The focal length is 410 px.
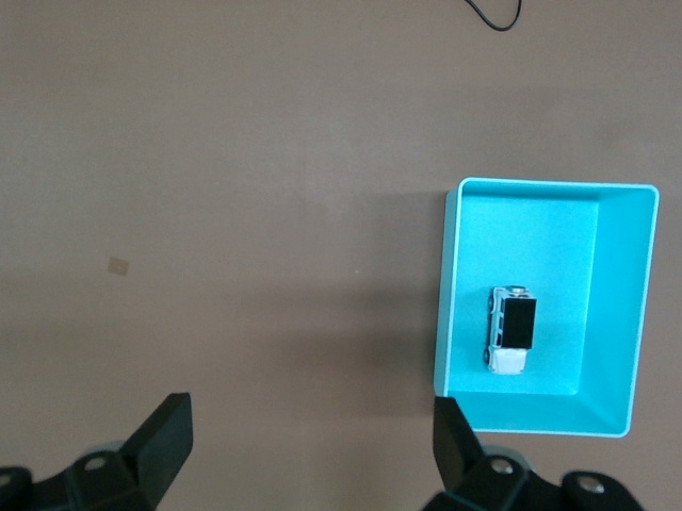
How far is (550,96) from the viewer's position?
57.6cm

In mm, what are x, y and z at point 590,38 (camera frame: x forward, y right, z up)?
(568, 344, 304)

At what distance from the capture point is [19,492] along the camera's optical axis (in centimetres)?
9.6

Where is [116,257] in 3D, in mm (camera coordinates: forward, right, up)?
(601, -333, 0)

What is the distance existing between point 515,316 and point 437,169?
0.753 ft

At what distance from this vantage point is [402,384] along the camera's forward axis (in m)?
0.618

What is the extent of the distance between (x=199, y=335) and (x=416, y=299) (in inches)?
12.79

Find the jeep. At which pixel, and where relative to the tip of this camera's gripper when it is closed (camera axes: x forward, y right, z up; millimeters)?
(509,330), offset (392, 235, -40)

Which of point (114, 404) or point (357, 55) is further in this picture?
point (114, 404)

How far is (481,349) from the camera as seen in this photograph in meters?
0.613

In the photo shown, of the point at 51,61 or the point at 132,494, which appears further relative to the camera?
the point at 51,61

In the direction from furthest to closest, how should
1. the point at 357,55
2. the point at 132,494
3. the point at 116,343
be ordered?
the point at 116,343, the point at 357,55, the point at 132,494

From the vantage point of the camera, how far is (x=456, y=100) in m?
0.578

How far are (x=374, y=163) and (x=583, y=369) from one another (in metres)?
0.435

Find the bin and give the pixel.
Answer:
(534, 192)

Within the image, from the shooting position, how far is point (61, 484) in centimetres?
10.4

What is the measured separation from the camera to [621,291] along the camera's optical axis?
538mm

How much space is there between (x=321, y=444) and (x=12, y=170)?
23.89 inches

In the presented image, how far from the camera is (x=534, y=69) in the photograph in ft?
1.879
